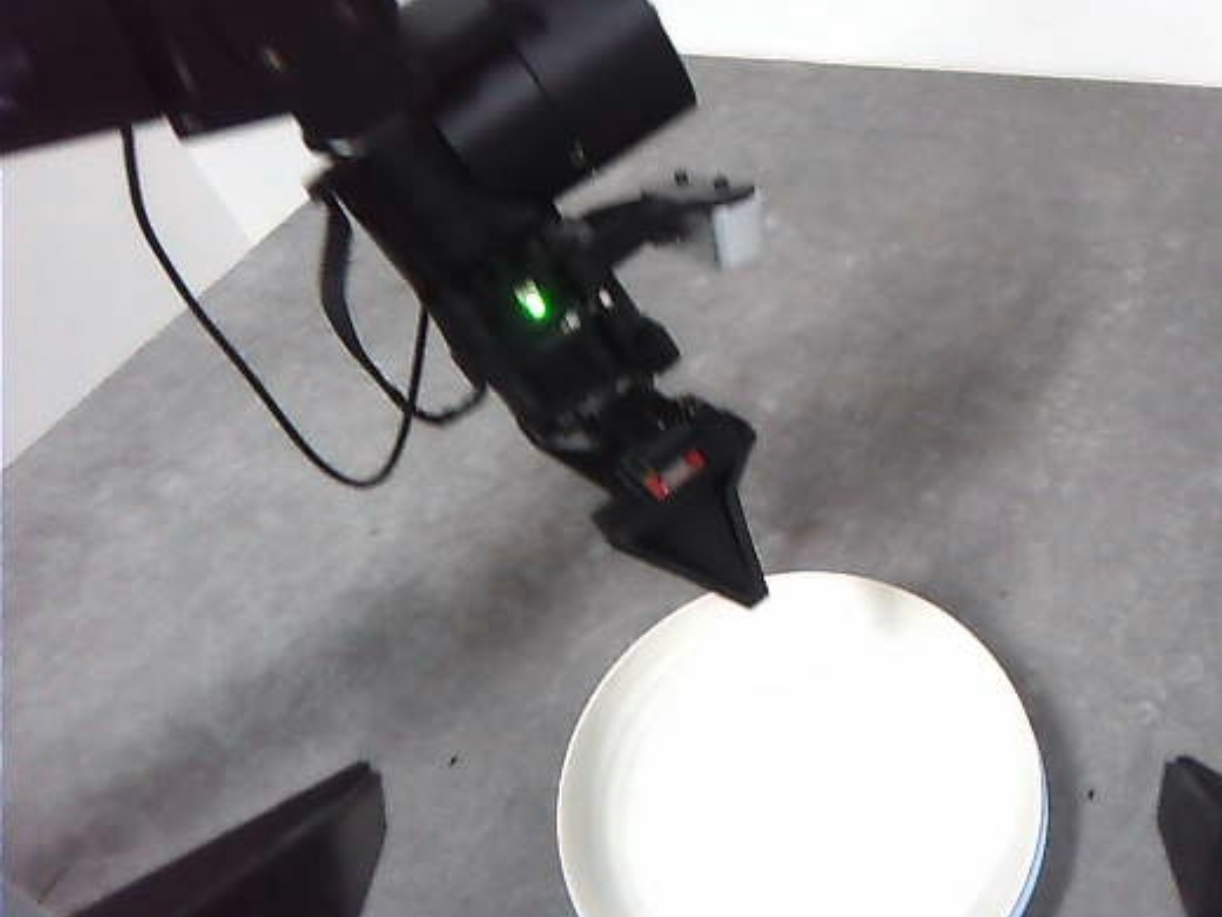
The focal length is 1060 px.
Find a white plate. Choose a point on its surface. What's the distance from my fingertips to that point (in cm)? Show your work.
Where the fingertips would meet: at (779, 794), depth ≈ 12.3 cm
White plate: at (802, 788), depth ≈ 46.2 cm
Forward = object depth - fingertip depth = 46.2 - 12.3 = 33.9 cm
Right of the fingertips ≈ 1.3 cm
Down from the fingertips ≈ 7.9 cm
Distance = √(forward² + right² + down²) = √(33.9² + 1.3² + 7.9²) = 34.8 cm
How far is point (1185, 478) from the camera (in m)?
0.526
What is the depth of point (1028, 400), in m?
0.579
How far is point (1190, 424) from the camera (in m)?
0.545
